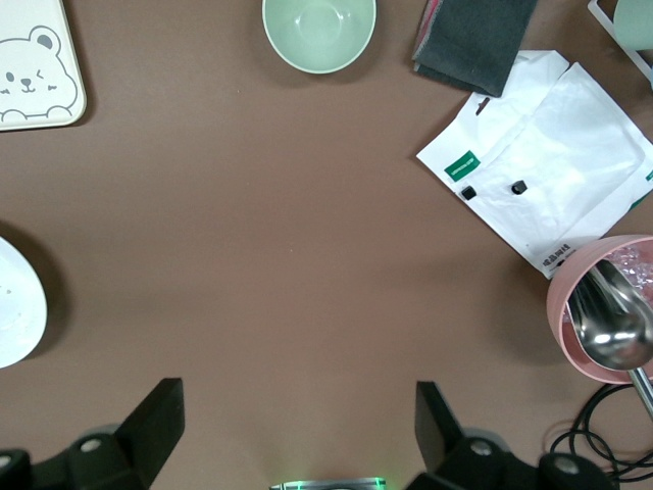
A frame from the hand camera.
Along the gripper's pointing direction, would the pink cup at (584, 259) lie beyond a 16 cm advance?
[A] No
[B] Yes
[B] Yes
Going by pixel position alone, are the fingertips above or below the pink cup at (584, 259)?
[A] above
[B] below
[B] below
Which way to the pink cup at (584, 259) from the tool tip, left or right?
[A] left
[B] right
[B] right
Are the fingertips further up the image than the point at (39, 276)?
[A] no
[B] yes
[A] no
